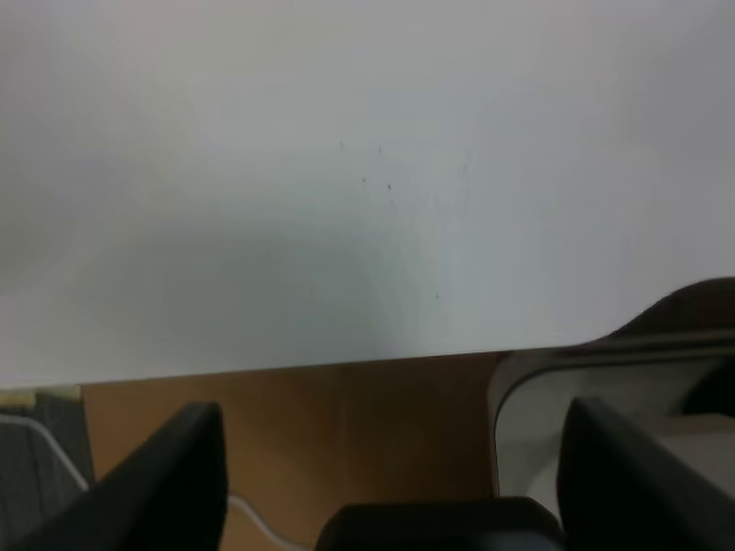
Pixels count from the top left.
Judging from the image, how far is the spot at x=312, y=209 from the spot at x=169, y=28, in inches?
3.9in

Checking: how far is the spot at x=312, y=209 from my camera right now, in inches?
12.4in

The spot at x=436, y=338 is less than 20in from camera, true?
Yep

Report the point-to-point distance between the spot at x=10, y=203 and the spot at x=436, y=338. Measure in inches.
8.0in

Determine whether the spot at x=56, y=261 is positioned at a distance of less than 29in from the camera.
Yep

